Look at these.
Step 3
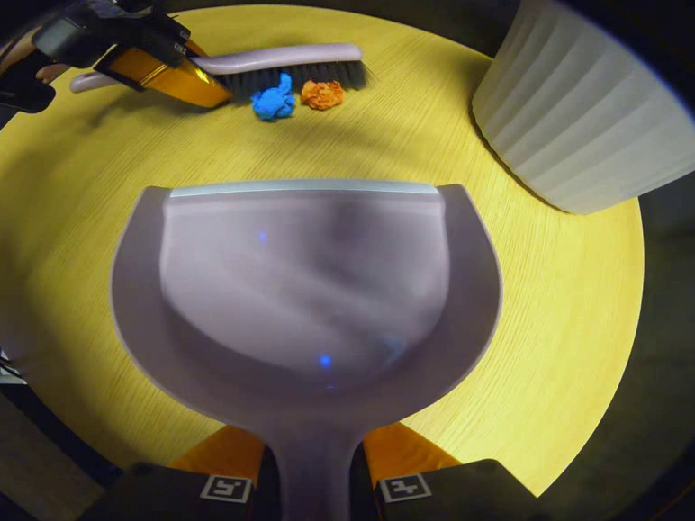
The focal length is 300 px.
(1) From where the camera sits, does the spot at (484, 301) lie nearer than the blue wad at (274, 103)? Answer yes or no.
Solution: yes
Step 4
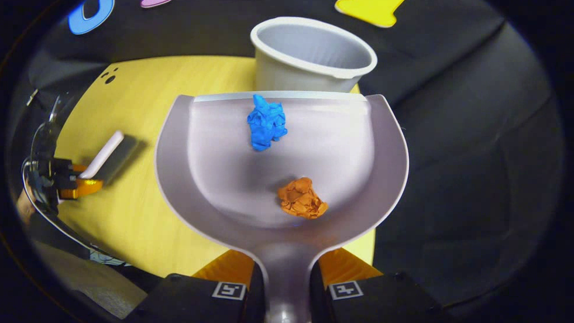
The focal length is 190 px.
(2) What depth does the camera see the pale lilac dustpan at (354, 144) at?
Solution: 6.7 in
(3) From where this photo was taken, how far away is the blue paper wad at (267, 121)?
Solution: 6.2 in
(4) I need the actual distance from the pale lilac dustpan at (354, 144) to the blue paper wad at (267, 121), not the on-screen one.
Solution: 3.4 in
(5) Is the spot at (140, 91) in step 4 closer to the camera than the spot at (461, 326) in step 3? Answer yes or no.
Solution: no
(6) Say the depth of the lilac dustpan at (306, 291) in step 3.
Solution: 6.5 in
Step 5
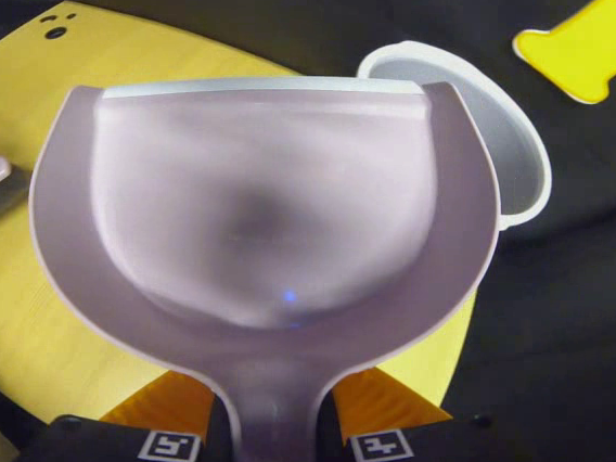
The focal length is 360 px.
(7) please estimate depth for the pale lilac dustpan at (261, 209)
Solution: 6.5 in
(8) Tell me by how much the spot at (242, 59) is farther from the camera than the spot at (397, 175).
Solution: 14.4 in
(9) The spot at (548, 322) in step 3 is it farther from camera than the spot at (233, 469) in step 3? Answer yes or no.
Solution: yes
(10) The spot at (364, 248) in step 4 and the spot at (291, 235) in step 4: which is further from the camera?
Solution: the spot at (364, 248) in step 4
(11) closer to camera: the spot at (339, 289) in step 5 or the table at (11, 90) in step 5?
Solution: the spot at (339, 289) in step 5
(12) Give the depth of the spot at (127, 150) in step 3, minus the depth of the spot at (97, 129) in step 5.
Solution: 1.7 in
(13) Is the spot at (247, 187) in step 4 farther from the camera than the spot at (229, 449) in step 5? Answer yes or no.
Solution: yes
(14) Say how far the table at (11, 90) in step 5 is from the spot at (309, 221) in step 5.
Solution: 24.4 in
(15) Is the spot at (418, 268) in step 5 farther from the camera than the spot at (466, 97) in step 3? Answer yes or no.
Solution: no
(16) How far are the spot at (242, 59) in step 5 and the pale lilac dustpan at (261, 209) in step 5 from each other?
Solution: 19.9 in
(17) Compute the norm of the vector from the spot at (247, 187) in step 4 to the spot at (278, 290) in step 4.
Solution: 4.0 in
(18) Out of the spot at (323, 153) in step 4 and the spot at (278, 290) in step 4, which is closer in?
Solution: the spot at (278, 290) in step 4
